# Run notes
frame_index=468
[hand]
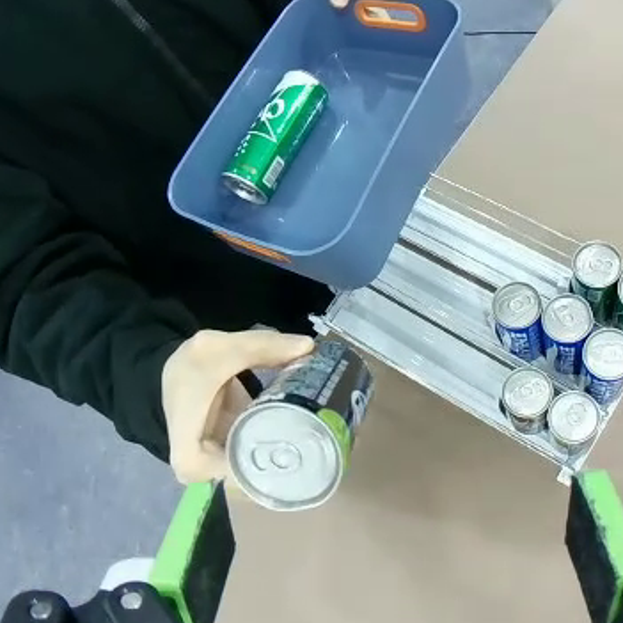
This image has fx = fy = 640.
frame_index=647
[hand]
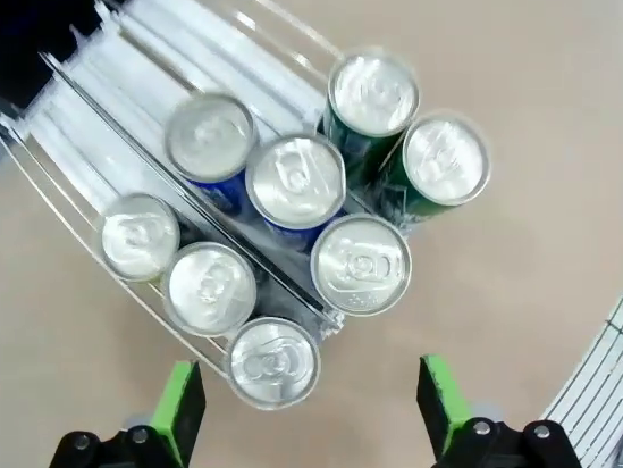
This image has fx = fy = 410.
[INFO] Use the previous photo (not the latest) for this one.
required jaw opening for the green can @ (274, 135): 5 cm.
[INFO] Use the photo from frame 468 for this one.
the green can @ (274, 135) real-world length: 13 cm.
